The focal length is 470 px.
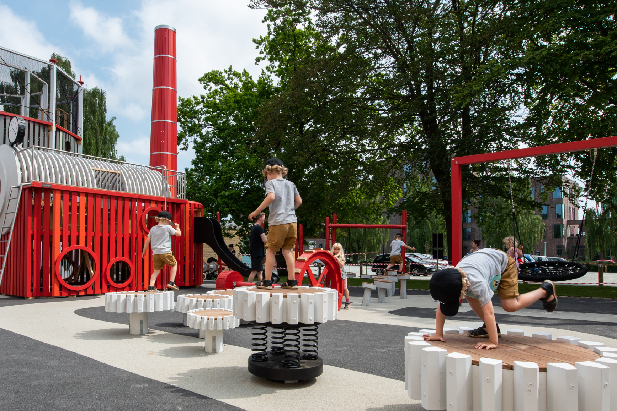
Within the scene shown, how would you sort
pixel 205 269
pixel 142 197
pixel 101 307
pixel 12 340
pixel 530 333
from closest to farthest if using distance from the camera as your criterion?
1. pixel 530 333
2. pixel 12 340
3. pixel 101 307
4. pixel 142 197
5. pixel 205 269

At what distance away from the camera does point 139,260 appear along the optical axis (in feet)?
47.8

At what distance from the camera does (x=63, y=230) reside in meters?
12.8

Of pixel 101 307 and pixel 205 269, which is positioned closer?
pixel 101 307

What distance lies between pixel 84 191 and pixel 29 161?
6.21 feet

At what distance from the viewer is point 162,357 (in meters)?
5.72

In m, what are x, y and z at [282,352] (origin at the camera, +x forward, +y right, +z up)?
(5.02, -0.29, -1.61)

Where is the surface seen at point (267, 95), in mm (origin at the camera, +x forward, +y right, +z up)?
(26779, -2412, 6153)

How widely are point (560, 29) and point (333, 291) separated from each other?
15748 mm

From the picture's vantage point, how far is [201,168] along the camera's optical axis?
2692 cm

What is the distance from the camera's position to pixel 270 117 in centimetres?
2039

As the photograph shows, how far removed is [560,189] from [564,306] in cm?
845

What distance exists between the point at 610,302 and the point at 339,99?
38.3ft

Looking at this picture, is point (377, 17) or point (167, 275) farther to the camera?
point (377, 17)

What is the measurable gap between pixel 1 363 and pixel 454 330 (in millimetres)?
5017

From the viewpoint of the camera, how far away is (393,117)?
19187 mm

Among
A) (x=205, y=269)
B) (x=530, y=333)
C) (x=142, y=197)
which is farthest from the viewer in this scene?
(x=205, y=269)

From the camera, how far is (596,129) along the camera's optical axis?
49.8 ft

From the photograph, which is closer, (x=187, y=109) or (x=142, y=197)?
(x=142, y=197)

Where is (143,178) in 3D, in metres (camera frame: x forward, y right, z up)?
(16.20, -5.88, 0.96)

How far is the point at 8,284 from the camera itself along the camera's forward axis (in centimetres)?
1304

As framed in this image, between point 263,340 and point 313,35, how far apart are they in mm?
21580

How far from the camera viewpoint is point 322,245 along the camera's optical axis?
55.4 meters
